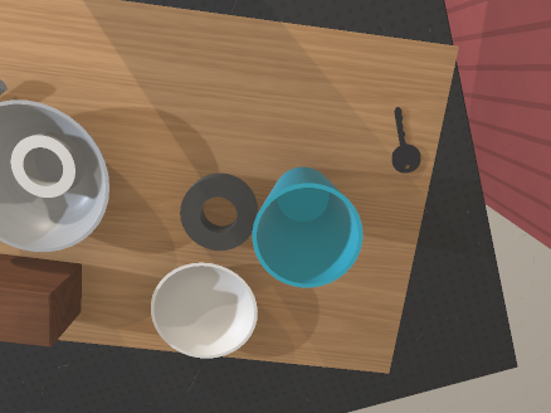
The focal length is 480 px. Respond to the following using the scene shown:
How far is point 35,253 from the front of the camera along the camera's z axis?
44.9cm

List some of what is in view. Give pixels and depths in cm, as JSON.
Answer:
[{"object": "bowl", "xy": [204, 310], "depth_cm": 45.7}, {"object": "key", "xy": [404, 150], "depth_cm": 41.1}, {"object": "cup", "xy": [307, 231], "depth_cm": 41.1}]

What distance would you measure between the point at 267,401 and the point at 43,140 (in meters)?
0.321

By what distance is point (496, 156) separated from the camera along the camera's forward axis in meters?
0.792

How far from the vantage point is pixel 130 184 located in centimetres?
42.9

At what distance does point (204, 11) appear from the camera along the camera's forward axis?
1.276 ft

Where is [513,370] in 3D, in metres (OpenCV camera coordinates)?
(0.686, 0.472, 1.348)

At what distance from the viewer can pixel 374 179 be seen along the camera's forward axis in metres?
0.422

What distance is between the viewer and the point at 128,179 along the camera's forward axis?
428mm

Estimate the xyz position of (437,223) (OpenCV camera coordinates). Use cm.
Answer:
(14.7, 1.5, 43.2)

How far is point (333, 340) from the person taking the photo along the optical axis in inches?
18.39

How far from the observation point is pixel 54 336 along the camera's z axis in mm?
409
